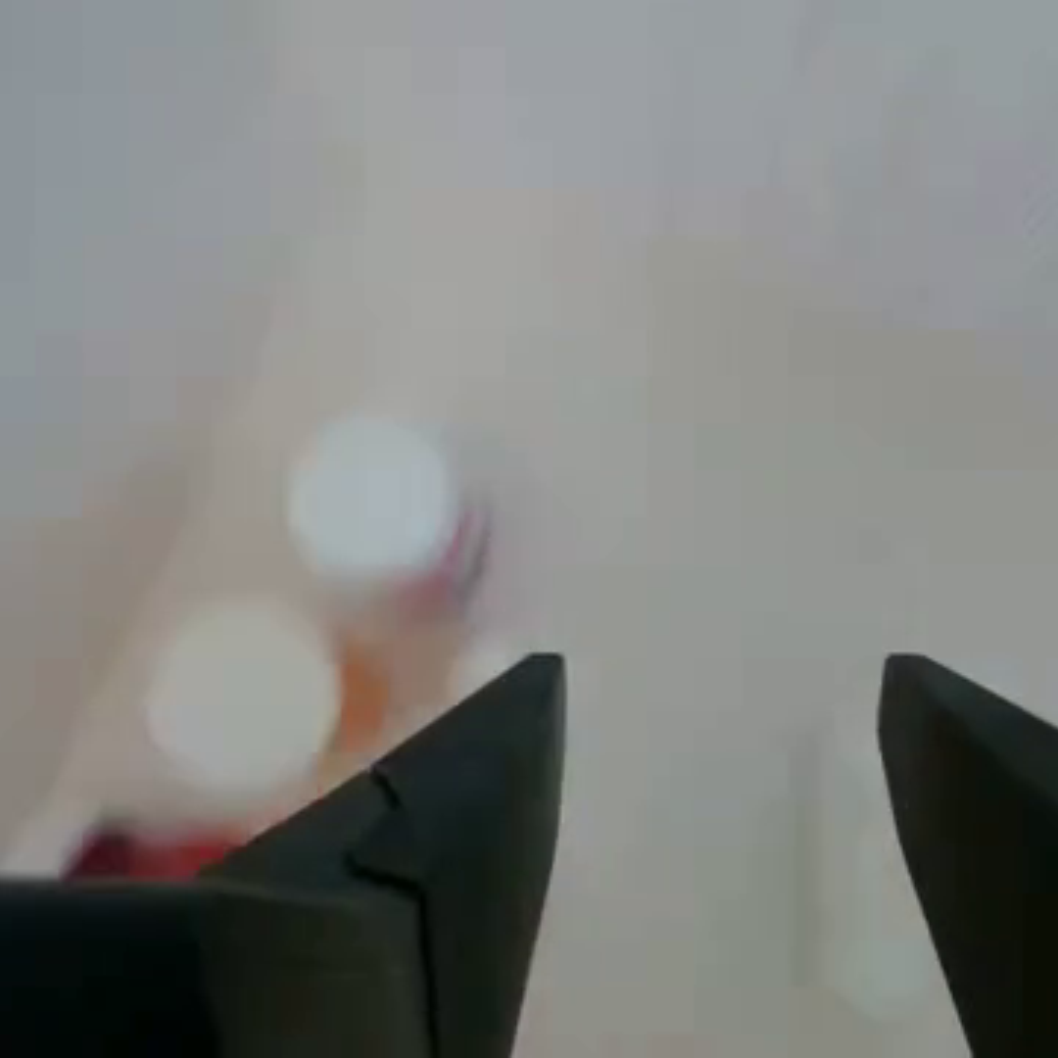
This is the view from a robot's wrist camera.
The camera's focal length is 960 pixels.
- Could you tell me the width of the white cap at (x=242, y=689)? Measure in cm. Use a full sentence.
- To fit around the white cap at (x=242, y=689), the fingers should spread 4.5 cm.
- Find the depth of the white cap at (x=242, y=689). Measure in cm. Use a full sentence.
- The depth of the white cap at (x=242, y=689) is 22.2 cm.
